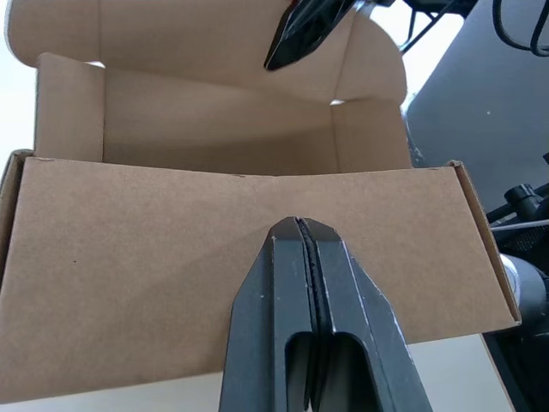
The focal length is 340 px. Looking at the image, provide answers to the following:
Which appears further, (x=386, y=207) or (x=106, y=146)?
(x=106, y=146)

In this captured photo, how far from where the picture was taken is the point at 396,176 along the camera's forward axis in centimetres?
12.3

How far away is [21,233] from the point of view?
0.087 metres

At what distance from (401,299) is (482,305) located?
0.090 feet

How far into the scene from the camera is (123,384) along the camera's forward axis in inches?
3.20

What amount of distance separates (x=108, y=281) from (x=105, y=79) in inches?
6.05

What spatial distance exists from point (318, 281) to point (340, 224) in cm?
4.7

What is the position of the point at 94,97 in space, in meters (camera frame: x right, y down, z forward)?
(-0.103, -0.064, 0.194)

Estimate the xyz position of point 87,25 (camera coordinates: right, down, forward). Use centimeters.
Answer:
(-9.5, -9.3, 17.1)

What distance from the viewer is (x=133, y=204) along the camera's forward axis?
0.323 ft

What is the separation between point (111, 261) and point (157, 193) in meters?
0.024

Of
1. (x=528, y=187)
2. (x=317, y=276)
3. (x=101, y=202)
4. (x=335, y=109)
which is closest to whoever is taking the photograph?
(x=317, y=276)

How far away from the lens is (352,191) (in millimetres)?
117

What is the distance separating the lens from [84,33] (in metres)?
0.172

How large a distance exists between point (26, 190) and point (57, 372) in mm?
49

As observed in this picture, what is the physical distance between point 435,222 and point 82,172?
0.115m

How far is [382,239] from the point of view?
0.111m

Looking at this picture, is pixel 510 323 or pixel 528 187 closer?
pixel 510 323

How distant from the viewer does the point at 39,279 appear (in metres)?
0.084

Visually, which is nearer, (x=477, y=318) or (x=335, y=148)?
(x=477, y=318)

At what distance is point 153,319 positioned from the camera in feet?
0.286

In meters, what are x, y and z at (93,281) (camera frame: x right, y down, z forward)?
(-0.046, 0.019, 0.087)

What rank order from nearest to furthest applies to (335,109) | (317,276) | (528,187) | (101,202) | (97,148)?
(317,276) < (101,202) < (97,148) < (335,109) < (528,187)
